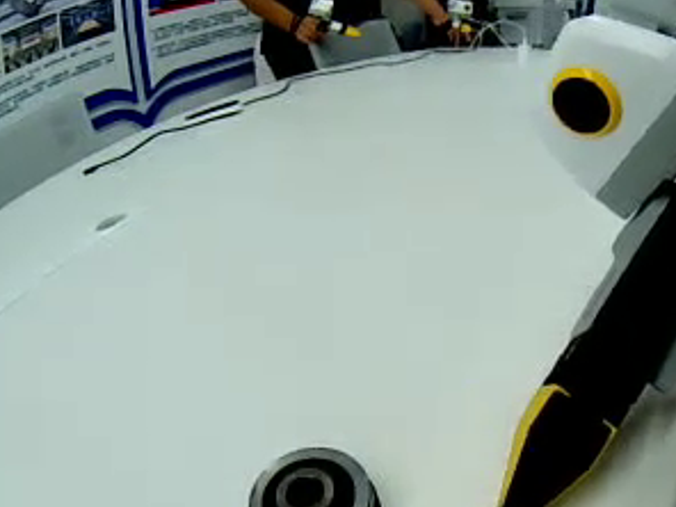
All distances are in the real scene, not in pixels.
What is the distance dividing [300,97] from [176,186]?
46.8cm

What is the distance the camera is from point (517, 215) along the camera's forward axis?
321 millimetres

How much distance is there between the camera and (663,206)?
0.421ft

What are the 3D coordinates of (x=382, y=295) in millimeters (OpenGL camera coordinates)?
(24, -23, -262)

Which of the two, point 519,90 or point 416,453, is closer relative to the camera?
point 416,453

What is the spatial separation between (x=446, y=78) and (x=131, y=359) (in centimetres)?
85.0

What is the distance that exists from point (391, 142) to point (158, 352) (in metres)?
0.360

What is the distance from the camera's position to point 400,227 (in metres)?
0.332

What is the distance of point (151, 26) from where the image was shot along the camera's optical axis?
202.2 centimetres

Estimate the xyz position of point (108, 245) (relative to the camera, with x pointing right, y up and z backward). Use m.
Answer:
(-0.224, 0.016, -0.430)

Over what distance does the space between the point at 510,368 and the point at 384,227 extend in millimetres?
163

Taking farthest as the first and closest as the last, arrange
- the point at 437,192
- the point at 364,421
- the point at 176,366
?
the point at 437,192 → the point at 176,366 → the point at 364,421

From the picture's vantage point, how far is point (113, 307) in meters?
0.320

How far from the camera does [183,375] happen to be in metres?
0.236

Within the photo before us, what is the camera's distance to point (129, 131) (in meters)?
2.146

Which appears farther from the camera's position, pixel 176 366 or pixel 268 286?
pixel 268 286

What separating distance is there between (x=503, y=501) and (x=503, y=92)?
0.735 meters

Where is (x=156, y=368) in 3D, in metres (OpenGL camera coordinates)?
(-0.102, -0.056, -0.246)

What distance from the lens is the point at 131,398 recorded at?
0.229m

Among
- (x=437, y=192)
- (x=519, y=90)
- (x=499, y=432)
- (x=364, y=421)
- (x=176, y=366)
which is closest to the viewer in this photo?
(x=499, y=432)

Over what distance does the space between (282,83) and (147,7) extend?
132.1cm

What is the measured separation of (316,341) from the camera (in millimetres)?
238
